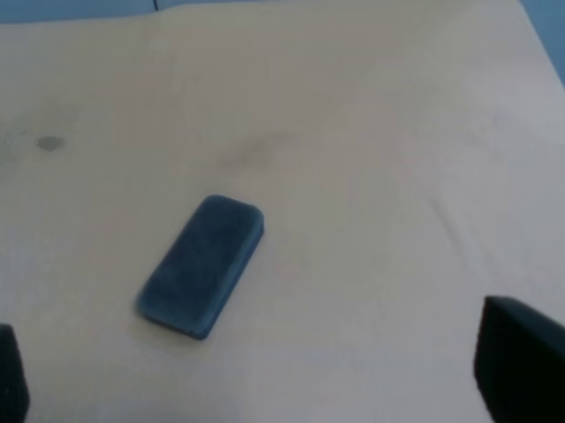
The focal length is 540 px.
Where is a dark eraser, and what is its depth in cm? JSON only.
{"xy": [200, 266], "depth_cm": 40.3}
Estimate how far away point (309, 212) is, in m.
0.447
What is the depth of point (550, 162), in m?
0.478
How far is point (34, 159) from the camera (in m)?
0.480
